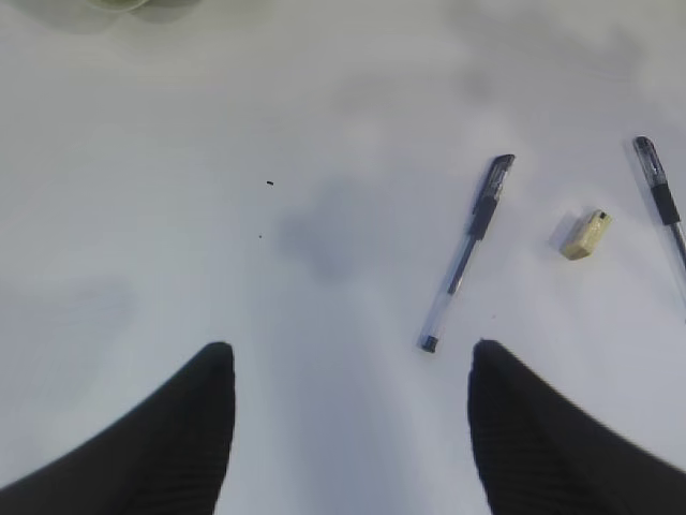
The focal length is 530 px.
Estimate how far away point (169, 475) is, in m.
0.081
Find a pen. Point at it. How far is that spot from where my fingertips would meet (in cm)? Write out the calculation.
Where the fingertips would meet: pixel (353, 378), depth ≈ 12.0 cm
Pen: pixel (489, 195), depth ≈ 35.8 cm
Ahead = object depth - fingertip depth = 35.8 - 12.0 = 23.8 cm
Right of the fingertips ≈ 9.7 cm
Down from the fingertips ≈ -6.2 cm
Distance = sqrt(ahead^2 + right^2 + down^2) = sqrt(23.8^2 + 9.7^2 + (-6.2)^2) = 26.4 cm
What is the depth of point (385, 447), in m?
0.311
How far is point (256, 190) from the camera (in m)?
0.336
